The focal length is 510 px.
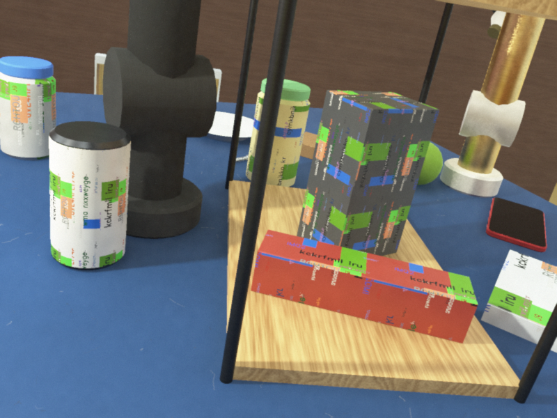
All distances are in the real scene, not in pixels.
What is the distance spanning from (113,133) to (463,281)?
33.2 centimetres

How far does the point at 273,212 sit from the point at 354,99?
0.191 metres

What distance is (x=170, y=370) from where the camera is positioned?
1.218 feet

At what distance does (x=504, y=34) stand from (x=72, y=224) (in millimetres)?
679

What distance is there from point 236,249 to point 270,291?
83mm

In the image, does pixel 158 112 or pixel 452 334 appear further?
pixel 158 112

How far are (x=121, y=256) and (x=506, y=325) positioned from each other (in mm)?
372

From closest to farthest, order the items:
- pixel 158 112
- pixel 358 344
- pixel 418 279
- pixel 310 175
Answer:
pixel 358 344 → pixel 418 279 → pixel 158 112 → pixel 310 175

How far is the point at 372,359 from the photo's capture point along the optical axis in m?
0.400

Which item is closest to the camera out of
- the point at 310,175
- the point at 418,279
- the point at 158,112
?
the point at 418,279

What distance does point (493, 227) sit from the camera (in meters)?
0.705

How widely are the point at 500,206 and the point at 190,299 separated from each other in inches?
21.38

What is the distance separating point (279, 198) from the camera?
0.659 meters

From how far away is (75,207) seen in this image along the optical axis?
1.426 feet

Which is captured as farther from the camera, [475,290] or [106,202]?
[475,290]

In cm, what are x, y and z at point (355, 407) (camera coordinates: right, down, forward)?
(5.5, 14.2, 36.8)

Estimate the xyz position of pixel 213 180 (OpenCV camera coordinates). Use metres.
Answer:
(-0.090, -0.039, 0.709)

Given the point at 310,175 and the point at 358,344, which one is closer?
the point at 358,344

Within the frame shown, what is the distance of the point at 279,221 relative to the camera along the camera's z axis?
59.7cm

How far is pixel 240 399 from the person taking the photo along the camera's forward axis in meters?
0.357

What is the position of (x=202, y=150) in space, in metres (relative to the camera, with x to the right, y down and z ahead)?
(-0.120, -0.092, 0.815)

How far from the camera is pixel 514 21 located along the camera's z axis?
2.514 ft

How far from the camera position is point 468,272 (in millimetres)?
590
